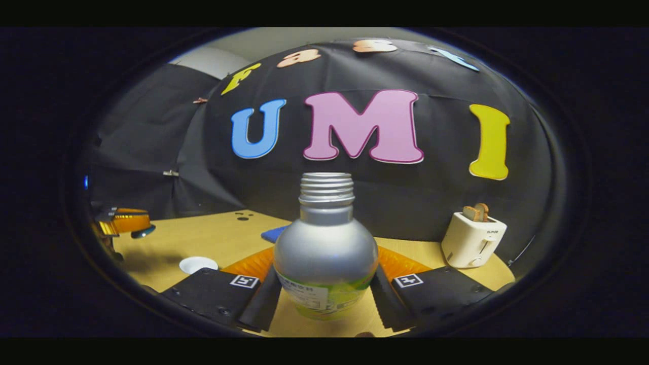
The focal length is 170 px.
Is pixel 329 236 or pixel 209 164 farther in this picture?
pixel 209 164

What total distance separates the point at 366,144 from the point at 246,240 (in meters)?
0.507

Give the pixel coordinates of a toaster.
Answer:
(473, 241)

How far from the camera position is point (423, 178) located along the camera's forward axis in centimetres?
40.9

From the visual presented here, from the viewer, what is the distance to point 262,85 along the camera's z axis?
0.556m

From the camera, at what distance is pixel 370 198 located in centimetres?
48.9

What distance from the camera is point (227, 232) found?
1.570 ft

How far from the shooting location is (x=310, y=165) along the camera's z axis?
0.549 meters

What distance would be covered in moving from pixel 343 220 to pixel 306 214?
21 millimetres

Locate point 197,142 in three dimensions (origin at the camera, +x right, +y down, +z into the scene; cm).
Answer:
(-74.7, -29.5, 68.6)

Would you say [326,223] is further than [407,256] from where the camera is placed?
No

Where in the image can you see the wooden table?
(213,238)

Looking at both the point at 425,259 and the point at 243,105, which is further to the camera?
the point at 243,105

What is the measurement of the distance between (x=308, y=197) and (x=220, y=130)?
89.2cm

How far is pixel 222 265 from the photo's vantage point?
288mm

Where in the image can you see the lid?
[143,232]

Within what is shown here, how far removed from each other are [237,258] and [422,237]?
0.564m

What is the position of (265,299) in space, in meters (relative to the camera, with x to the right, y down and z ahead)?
(-0.033, 0.069, 0.063)

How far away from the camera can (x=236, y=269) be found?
0.280 ft

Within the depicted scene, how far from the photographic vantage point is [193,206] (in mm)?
595

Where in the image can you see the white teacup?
[197, 264]

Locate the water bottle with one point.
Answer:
(325, 253)
